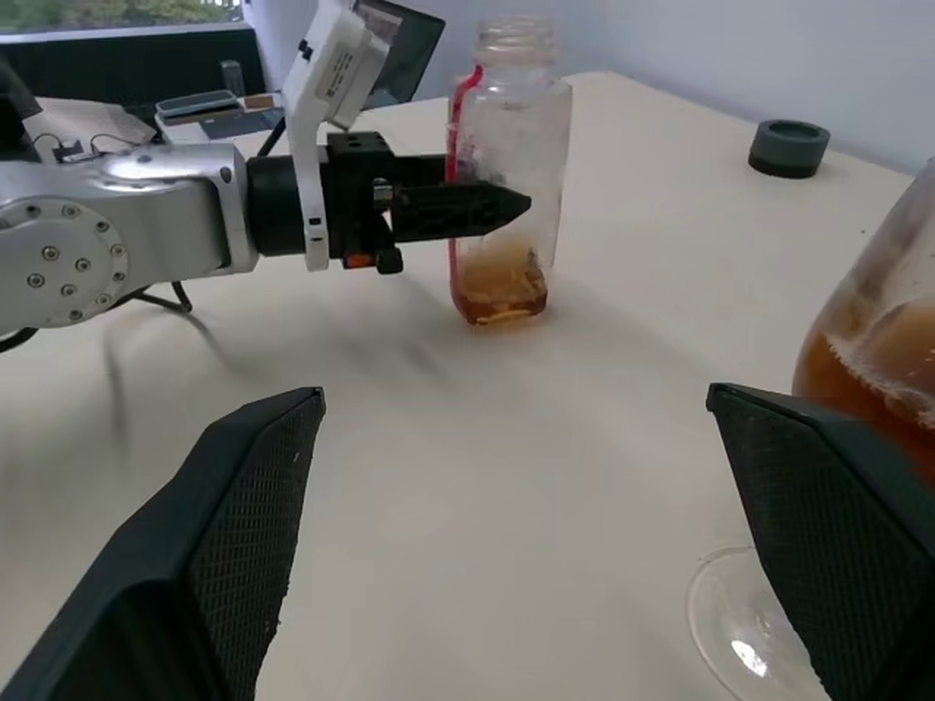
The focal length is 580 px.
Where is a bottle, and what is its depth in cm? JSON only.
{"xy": [512, 110], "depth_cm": 27.7}
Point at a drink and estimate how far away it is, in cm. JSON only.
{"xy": [498, 285], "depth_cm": 34.0}
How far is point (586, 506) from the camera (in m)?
0.253
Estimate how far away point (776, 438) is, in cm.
8.3
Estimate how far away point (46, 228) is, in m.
0.226
